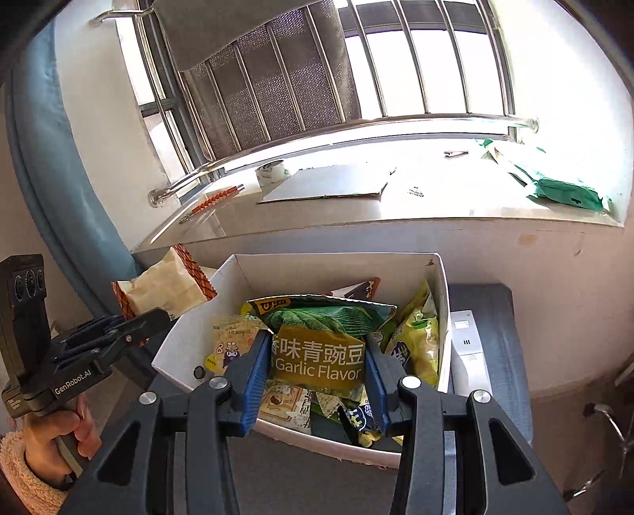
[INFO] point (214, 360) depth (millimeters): 296
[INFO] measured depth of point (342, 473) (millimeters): 192
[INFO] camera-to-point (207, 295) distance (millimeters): 193
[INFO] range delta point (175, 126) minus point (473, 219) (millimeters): 485
